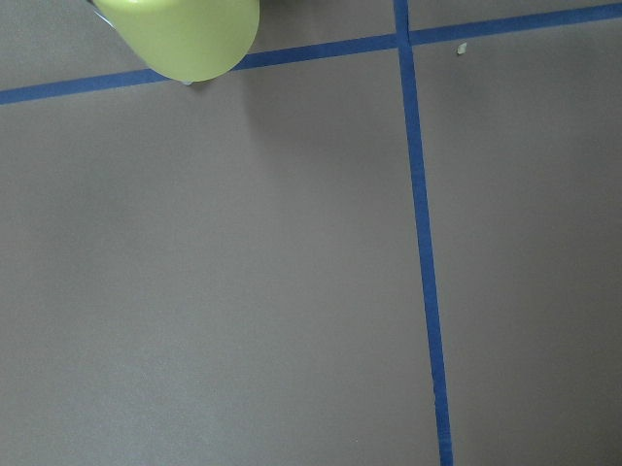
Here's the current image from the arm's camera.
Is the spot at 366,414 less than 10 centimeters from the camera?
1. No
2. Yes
1. No
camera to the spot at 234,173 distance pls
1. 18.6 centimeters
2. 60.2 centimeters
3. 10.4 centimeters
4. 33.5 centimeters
4. 33.5 centimeters
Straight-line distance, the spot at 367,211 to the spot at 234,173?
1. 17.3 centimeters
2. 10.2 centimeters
2. 10.2 centimeters
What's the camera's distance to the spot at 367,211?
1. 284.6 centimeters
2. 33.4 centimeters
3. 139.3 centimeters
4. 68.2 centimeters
2. 33.4 centimeters
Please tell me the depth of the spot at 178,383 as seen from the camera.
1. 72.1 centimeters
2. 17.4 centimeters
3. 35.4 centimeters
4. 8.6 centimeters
3. 35.4 centimeters
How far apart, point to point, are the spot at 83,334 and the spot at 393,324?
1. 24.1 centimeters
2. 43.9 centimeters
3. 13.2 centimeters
1. 24.1 centimeters
